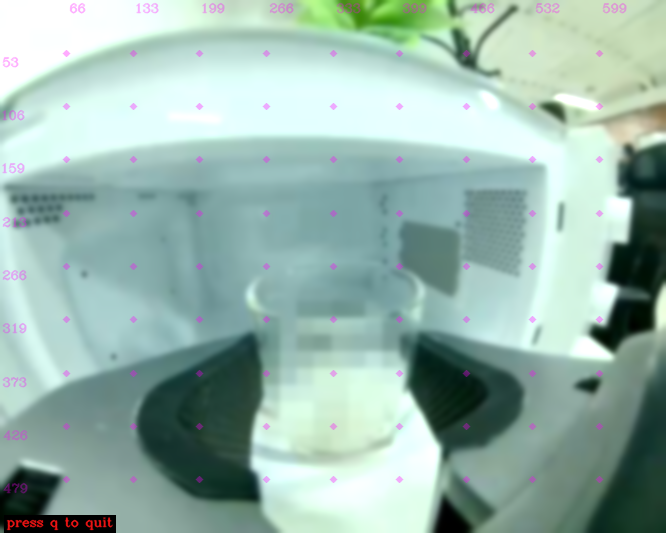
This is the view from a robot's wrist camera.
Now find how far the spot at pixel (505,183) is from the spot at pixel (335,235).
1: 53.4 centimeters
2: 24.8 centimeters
2
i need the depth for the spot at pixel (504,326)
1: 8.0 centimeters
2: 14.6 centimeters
2
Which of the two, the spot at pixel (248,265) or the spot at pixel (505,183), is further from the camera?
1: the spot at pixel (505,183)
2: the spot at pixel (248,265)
2
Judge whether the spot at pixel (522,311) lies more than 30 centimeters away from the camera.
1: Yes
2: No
2
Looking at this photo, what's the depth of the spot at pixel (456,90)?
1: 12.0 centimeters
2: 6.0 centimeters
2
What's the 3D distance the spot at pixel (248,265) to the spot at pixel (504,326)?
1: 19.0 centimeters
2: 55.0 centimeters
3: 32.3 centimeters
3
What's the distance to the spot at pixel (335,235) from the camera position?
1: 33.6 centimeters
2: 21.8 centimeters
1
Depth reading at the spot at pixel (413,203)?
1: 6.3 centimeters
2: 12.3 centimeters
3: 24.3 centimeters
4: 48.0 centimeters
3
